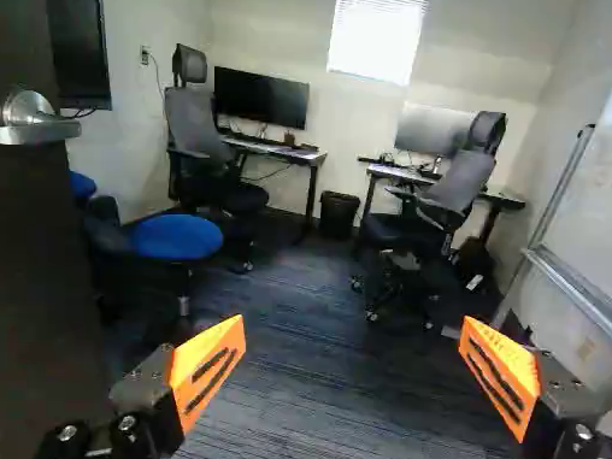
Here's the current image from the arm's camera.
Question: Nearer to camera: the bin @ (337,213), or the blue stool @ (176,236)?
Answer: the blue stool

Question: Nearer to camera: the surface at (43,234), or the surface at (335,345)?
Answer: the surface at (43,234)

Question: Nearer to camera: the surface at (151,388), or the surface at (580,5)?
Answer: the surface at (151,388)

